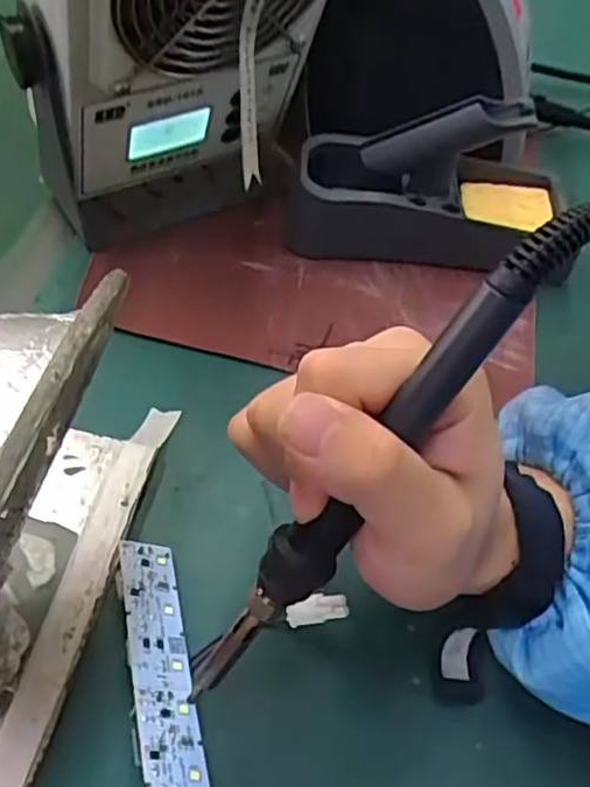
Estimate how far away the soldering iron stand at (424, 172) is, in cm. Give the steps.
Endpoints: (289, 187), (561, 206)
Physical size ≈ 16.0 cm
Apparent size = sqrt((561 - 289)^2 + (206 - 187)^2) = 273 px
Focal length ≈ 720 px
Distance = focal length * physical size / apparent size = 720 * 16.0 / 273 = 42.2 cm
